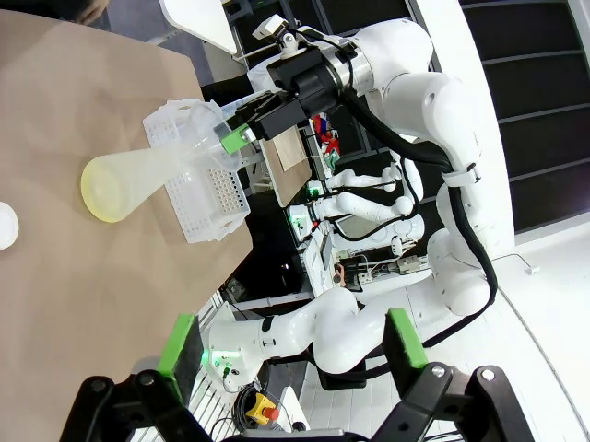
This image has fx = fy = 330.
<question>Along the viewing direction, how far away is the surface at column 303, row 221 (mm)? Tell me briefly.</question>
<answer>The depth of the surface at column 303, row 221 is 1970 millimetres.</answer>
<question>Checking: how far is the surface at column 448, row 356 from my camera right now (mm)? Tell me briefly.</question>
<answer>The surface at column 448, row 356 lies at roughly 2874 millimetres from the camera.</answer>
<question>Could you check if the surface at column 128, row 105 is closer to the camera than 400 millimetres?</question>
<answer>no</answer>
